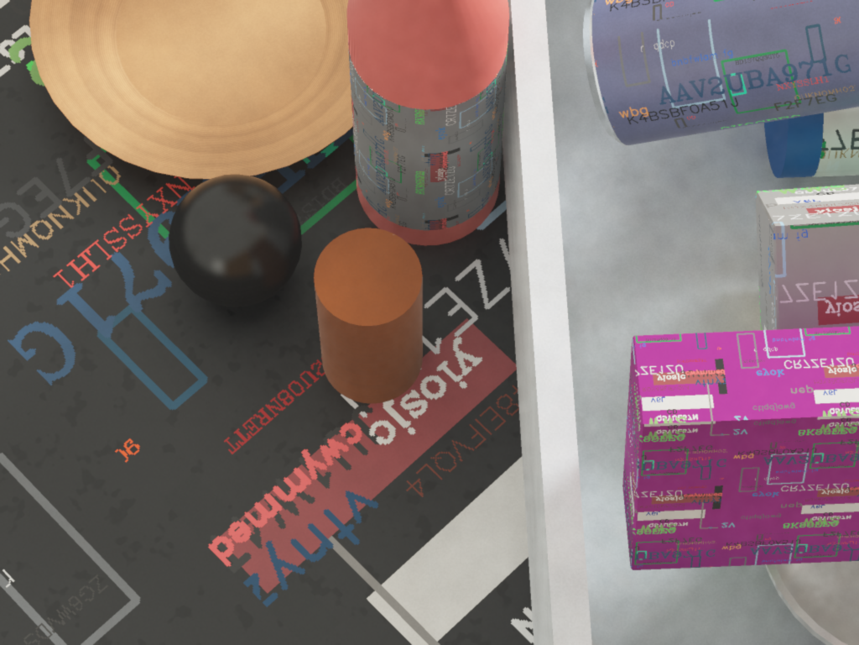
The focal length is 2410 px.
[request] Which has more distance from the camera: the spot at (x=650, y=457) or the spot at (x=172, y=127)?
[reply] the spot at (x=172, y=127)
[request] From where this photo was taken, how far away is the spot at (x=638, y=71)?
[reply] 97.3 centimeters
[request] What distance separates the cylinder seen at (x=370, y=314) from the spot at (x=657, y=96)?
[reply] 14.6 centimeters
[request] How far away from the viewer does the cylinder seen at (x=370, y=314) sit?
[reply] 95.8 centimeters
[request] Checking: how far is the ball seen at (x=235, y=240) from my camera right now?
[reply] 100.1 centimeters
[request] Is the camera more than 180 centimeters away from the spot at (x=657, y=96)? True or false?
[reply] false
